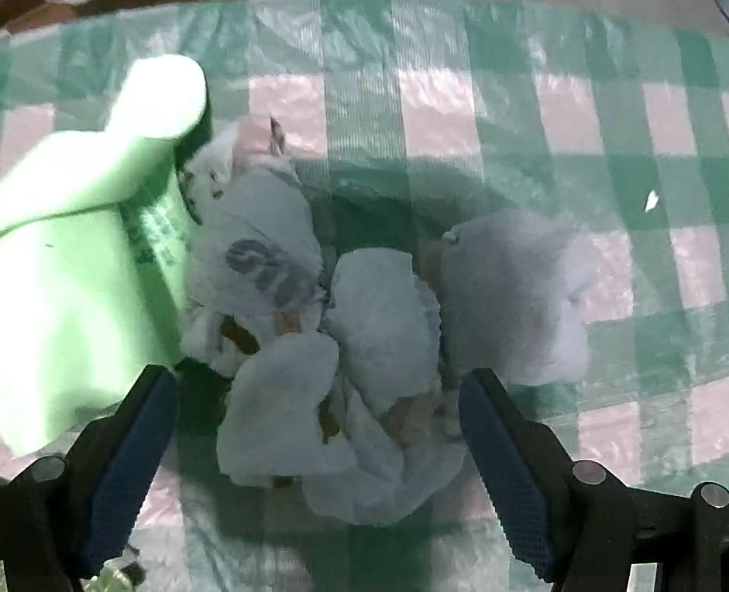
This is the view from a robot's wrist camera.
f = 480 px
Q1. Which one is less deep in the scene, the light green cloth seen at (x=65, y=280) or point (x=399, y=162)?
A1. The light green cloth seen at (x=65, y=280).

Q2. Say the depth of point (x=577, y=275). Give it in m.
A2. 0.134 m.

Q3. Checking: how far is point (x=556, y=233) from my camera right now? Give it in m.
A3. 0.136 m.

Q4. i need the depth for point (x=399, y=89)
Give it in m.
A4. 0.174 m.

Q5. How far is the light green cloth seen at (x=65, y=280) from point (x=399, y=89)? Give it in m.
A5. 0.138 m.

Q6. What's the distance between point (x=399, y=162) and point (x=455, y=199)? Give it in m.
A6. 0.025 m.

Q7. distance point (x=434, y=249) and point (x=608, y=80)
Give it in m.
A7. 0.117 m.

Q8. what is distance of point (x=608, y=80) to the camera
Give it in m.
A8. 0.180 m.

